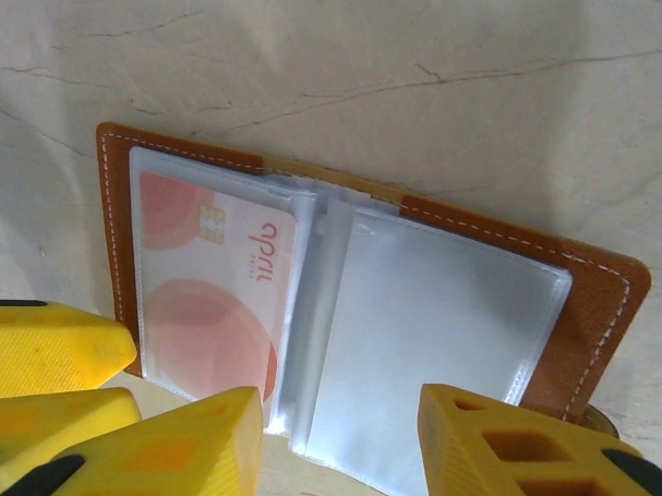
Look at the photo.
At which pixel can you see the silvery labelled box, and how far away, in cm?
No silvery labelled box in view, so I can't say.
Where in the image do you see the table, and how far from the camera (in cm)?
[424, 50], 10.3 centimeters
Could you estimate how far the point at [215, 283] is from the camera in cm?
Roughly 13.7 centimeters from the viewpoint.
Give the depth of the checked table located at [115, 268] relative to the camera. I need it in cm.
I'd need a view that shows the checked table, and this one doesn't.
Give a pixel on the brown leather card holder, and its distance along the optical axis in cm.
[446, 313], 11.3 centimeters
